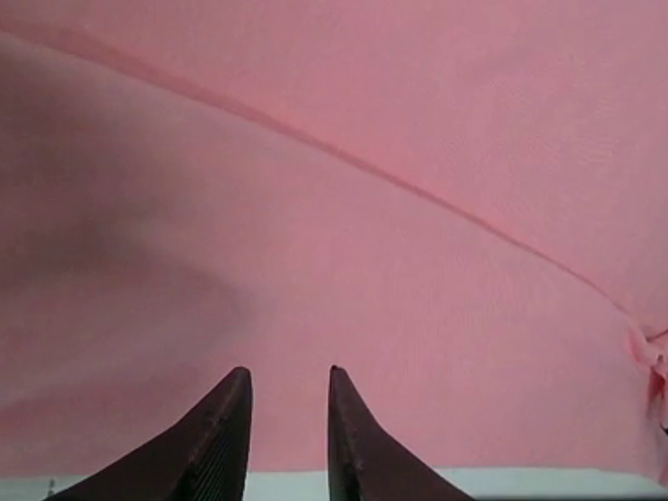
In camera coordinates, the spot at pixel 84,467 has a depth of 6.8 in.
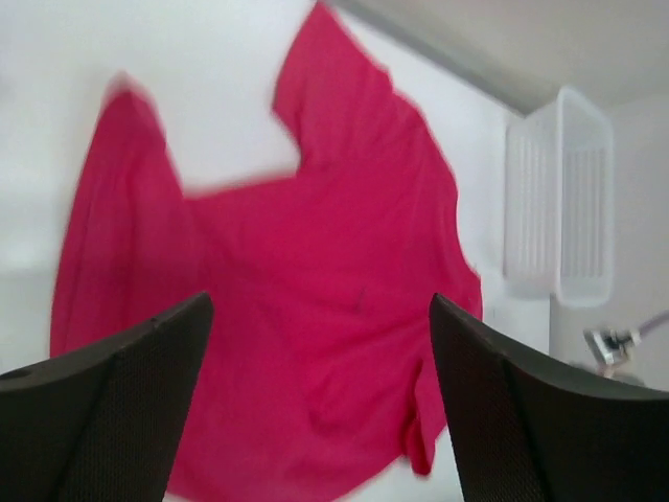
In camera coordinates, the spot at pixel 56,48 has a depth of 11.1 in.
